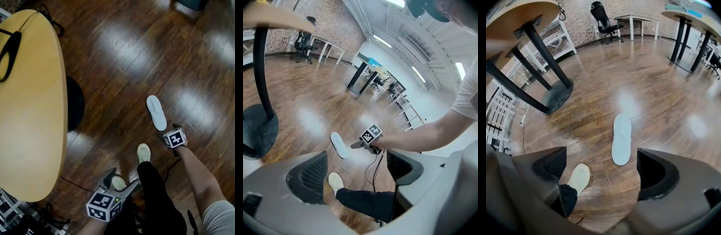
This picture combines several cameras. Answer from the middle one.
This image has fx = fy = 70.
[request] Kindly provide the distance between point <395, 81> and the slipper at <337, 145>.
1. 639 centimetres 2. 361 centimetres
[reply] 1.
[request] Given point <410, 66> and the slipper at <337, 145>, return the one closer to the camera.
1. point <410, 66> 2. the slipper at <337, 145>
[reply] 2.
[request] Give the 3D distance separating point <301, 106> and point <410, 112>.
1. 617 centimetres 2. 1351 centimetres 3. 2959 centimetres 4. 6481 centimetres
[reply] 1.
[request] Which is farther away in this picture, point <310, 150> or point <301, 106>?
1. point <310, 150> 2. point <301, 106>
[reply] 2.
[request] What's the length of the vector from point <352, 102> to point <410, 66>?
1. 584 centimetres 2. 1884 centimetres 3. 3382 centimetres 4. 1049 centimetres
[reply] 1.
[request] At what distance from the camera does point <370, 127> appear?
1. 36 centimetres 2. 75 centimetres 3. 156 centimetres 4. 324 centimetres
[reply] 1.
